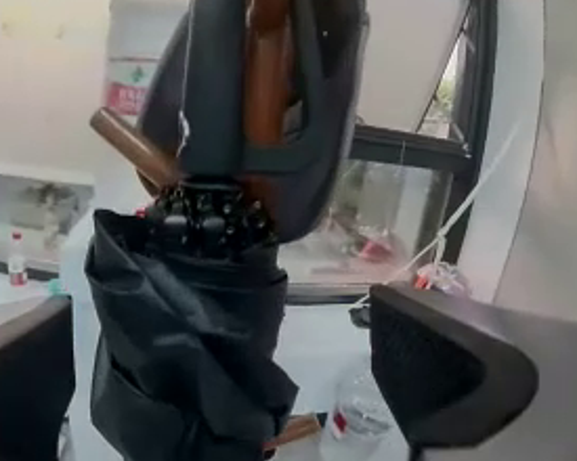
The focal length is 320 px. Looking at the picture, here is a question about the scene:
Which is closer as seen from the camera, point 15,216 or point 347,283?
point 15,216

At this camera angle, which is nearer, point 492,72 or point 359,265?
point 492,72

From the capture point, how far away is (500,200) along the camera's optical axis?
128.9cm

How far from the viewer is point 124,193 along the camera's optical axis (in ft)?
1.607

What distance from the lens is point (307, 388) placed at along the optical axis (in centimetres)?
108.4

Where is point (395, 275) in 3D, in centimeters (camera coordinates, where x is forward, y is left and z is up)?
(169.6, -55.4, -24.5)

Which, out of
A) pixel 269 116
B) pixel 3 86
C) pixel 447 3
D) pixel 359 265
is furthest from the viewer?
pixel 359 265

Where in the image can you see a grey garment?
(311,53)

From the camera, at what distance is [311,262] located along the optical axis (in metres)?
1.574

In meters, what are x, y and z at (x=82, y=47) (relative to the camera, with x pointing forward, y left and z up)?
(0.793, 0.687, 0.589)

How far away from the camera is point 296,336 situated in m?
1.210

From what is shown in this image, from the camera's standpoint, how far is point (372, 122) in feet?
4.667

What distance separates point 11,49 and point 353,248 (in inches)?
67.69

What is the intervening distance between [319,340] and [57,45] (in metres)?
1.423

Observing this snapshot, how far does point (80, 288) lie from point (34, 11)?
995mm

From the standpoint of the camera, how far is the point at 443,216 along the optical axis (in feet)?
5.072

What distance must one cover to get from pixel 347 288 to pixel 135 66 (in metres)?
1.342

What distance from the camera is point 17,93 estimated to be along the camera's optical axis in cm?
77.7

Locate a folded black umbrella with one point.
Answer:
(185, 411)
